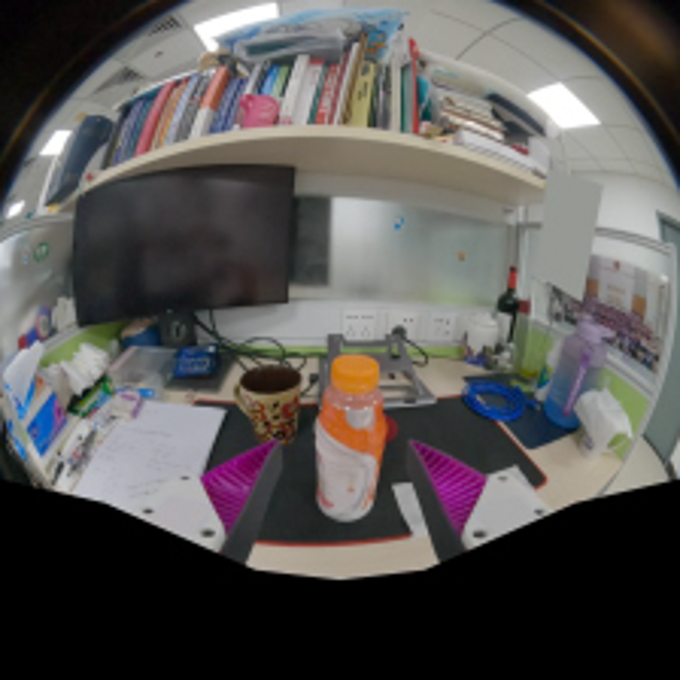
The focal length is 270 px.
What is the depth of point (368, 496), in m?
0.23
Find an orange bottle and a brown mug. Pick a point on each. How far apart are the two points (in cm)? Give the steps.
Orange bottle: at (350, 426), depth ≈ 19.6 cm
Brown mug: at (271, 396), depth ≈ 32.4 cm
Difference across the image ≈ 9.6 cm
Depth difference = 32.4 − 19.6 = 12.8 cm
Distance = √(difference across the image² + depth difference²) = √(9.6² + 12.8²) = 16.0 cm
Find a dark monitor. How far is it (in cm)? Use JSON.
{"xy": [186, 238], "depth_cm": 45.6}
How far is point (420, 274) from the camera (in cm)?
66.3
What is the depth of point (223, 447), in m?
0.35
